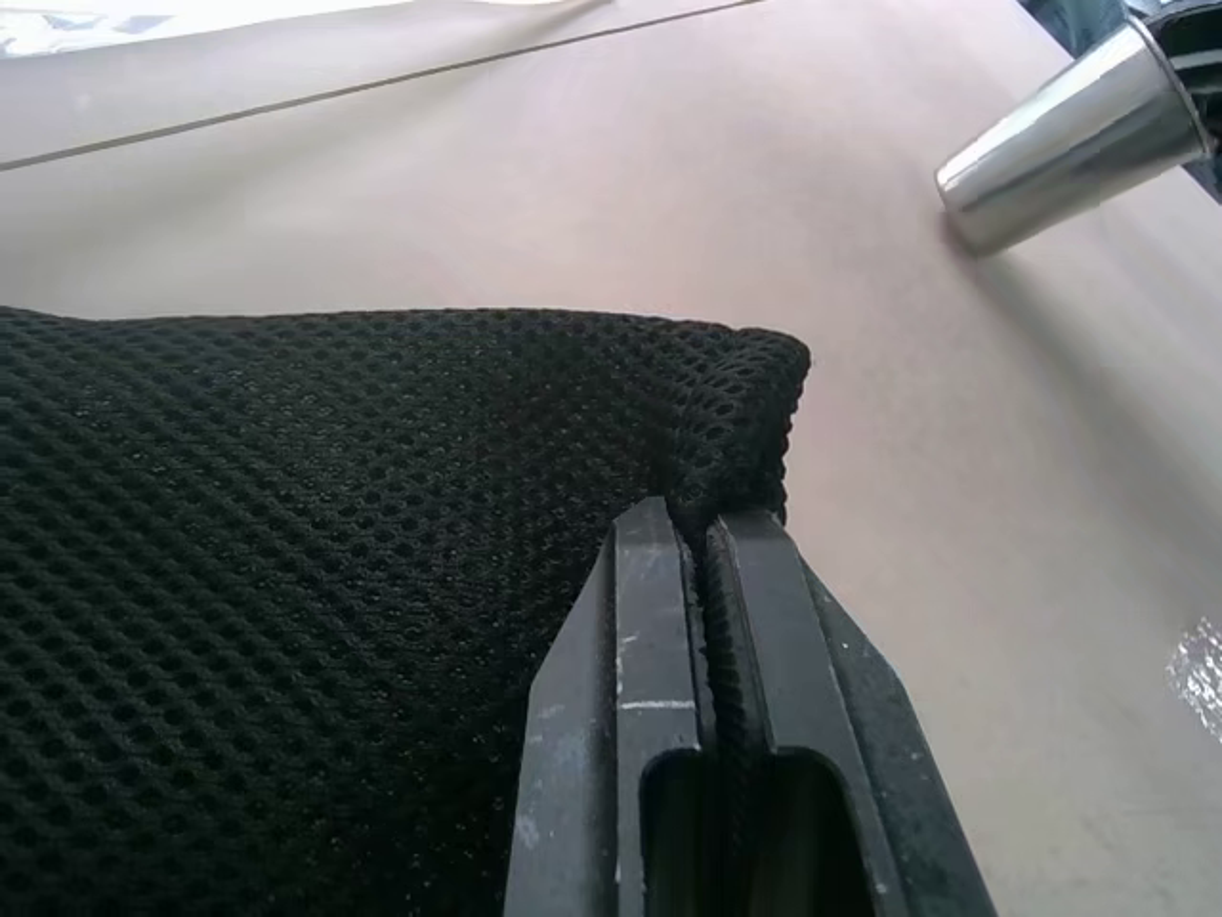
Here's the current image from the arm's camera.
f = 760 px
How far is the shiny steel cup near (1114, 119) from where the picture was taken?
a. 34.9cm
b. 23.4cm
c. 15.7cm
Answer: b
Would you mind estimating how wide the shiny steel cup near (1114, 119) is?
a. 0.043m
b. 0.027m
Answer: a
